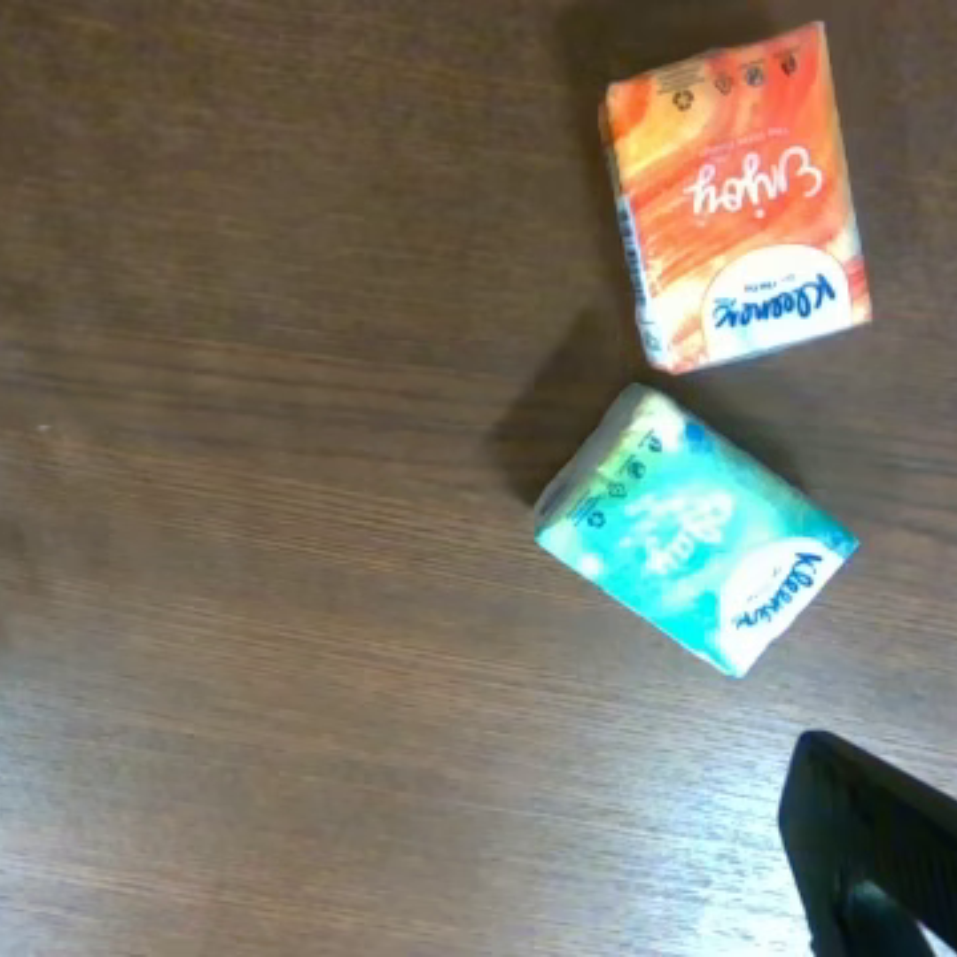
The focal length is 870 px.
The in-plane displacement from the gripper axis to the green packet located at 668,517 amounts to 8.2 cm right and 4.0 cm down.
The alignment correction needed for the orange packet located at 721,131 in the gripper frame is 8.8 cm right and 5.7 cm up.
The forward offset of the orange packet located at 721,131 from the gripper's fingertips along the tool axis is 15.7 cm.
